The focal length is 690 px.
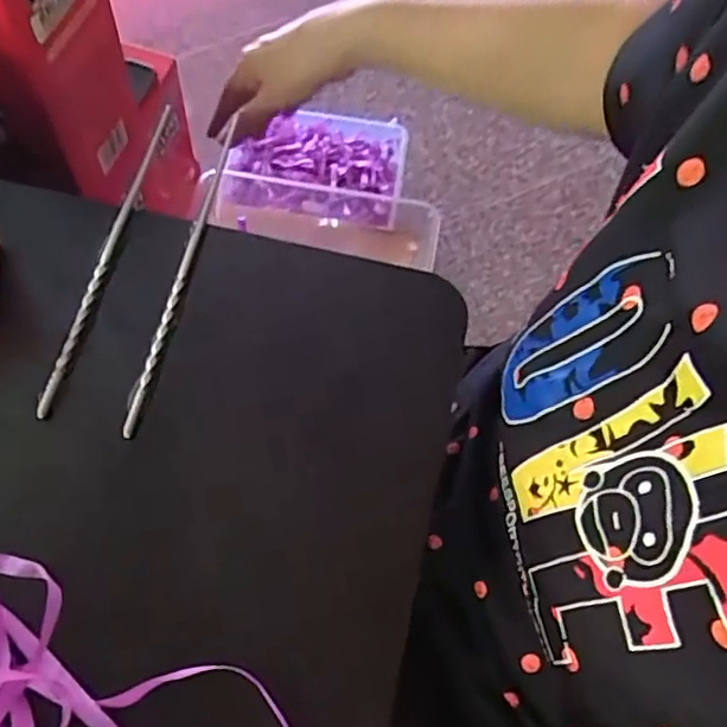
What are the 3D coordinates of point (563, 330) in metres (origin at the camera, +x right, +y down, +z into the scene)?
(0.086, -0.012, 0.316)

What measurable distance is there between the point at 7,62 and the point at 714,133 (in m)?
0.450

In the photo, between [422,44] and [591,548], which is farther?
[422,44]

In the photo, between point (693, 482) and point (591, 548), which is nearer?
point (693, 482)

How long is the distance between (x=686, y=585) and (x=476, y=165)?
1.379 metres

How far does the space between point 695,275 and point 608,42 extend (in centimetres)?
30.2

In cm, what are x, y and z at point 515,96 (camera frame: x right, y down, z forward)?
(10.1, -18.1, 51.1)

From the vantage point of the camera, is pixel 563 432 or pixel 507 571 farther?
pixel 507 571

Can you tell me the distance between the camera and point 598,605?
0.874ft

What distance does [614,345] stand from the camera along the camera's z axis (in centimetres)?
29.1

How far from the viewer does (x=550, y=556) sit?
0.297 metres

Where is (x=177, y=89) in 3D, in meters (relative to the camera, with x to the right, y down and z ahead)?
(-0.205, -0.292, 0.756)

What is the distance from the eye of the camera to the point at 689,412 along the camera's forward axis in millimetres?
251

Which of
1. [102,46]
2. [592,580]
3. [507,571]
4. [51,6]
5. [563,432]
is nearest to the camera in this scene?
[592,580]

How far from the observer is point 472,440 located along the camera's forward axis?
440 mm

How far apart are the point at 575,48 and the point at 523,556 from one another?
34.7 cm

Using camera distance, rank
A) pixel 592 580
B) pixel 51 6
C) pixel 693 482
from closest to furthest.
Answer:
pixel 693 482 → pixel 592 580 → pixel 51 6

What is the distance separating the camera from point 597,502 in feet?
0.909

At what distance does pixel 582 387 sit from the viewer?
301mm

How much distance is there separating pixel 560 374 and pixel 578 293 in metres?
0.035

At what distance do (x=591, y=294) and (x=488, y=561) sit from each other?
0.640ft

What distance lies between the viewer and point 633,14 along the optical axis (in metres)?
0.484

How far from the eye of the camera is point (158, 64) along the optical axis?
734 mm
